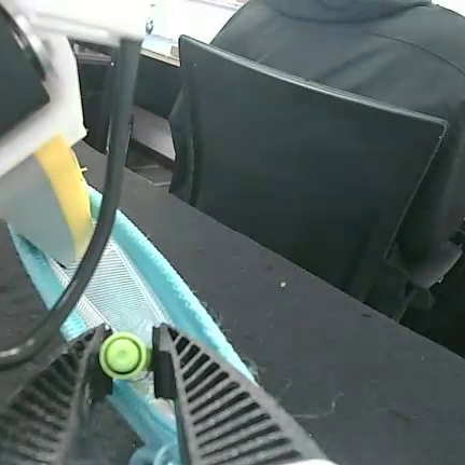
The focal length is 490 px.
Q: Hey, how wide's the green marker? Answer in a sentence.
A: A grasp on the green marker requires a jaw opening of about 0.5 inches.
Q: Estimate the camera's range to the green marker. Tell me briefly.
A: The scene depth at the green marker is 4.9 inches.
